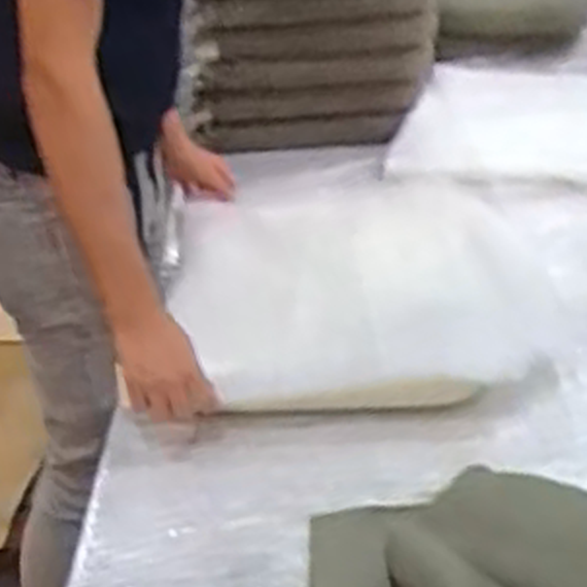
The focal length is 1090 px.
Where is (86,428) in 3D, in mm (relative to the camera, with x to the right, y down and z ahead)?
(-269, 175, 1422)

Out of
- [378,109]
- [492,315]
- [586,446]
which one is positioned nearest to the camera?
[586,446]

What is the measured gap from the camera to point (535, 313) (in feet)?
4.812

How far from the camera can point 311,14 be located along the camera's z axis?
1.940 metres

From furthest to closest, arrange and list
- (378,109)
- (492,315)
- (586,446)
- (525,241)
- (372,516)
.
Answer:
1. (378,109)
2. (525,241)
3. (492,315)
4. (586,446)
5. (372,516)

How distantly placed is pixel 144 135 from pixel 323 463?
1.411 ft

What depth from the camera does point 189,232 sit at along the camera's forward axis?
1.688m

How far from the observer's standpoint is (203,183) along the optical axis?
1.791 metres

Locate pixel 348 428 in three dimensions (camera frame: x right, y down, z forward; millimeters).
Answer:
(65, 158, 1291)

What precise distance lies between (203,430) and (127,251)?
9.20 inches

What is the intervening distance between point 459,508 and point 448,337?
40.1 centimetres

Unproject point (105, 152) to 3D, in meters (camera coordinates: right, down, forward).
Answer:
(-0.210, -0.158, 1.213)

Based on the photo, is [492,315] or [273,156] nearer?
[492,315]

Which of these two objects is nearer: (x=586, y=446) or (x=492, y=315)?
(x=586, y=446)

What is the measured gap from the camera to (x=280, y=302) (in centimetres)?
155.6

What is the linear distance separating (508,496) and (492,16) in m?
1.457

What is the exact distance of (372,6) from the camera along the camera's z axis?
1.929 meters

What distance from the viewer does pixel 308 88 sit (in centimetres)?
199.7

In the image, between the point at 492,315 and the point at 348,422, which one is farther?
the point at 492,315

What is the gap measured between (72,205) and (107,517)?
352 mm

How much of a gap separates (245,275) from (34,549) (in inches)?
19.15

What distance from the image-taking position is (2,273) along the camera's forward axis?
137.8 centimetres

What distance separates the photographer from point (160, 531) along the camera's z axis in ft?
3.806
